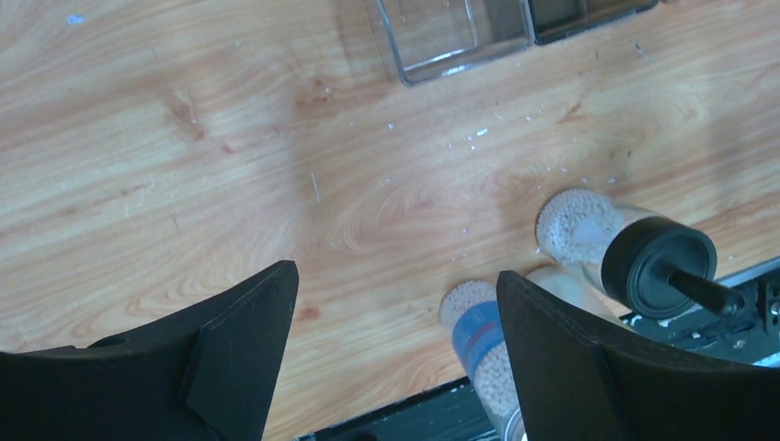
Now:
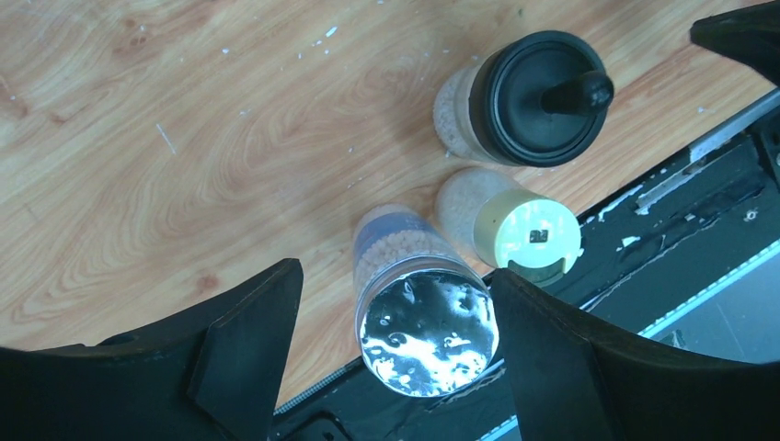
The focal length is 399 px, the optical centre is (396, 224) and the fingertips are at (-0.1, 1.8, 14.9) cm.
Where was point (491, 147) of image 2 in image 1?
[620, 298]
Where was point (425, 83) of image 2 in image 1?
[540, 191]
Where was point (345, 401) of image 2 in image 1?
[392, 427]
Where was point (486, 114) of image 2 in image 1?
[628, 276]
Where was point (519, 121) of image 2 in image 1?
[645, 283]
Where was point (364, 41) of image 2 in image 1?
[505, 146]
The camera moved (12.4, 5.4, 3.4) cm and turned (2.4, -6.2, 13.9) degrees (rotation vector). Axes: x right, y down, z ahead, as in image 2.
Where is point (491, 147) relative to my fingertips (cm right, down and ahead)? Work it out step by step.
Same point in image 1: (620, 298)
Lens distortion: small
Corrected for the turn = (620, 298) rotated by (-2.4, 6.2, -13.9) degrees = (697, 255)
Disparity in x = 697 - 491 = 206 px
Pixels from centre = 697 - 396 = 301 px
Depth = (focal length * move right - pixels from centre * move ahead) / disparity = (399 * 12.4 - 301 * 3.4) / 206 = (4947.6 - 1023.4) / 206 = 3924.2 / 206 = 19.0 cm
Right of the camera = (x - centre x) * depth / focal length = (491 - 396) * 19.0 / 399 = 4.5 cm
Down from the camera = (y - centre y) * depth / focal length = (147 - 224) * 19.0 / 399 = -3.7 cm
From the fingertips = (right, down, depth) - fingertips = (4.5, -3.7, 19.0) - (-0.1, 1.8, 14.9) = (4.6, -5.5, 4.1) cm
Between the fingers? no
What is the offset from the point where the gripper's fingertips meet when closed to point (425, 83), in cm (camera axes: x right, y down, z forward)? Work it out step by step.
Same point in image 1: (540, 191)
Lens distortion: small
Corrected for the turn = (540, 191) rotated by (-2.4, 6.2, -13.9) degrees = (579, 166)
Disparity in x = 579 - 425 = 154 px
Pixels from centre = 579 - 396 = 183 px
Depth = (focal length * move right - pixels from centre * move ahead) / disparity = (399 * 12.4 - 183 * 3.4) / 154 = (4947.6 - 622.2) / 154 = 4325.4 / 154 = 28.1 cm
Right of the camera = (x - centre x) * depth / focal length = (425 - 396) * 28.1 / 399 = 2.0 cm
Down from the camera = (y - centre y) * depth / focal length = (83 - 224) * 28.1 / 399 = -9.9 cm
From the fingertips = (right, down, depth) - fingertips = (2.0, -9.9, 28.1) - (-0.1, 1.8, 14.9) = (2.1, -11.7, 13.2) cm
Between the fingers? no
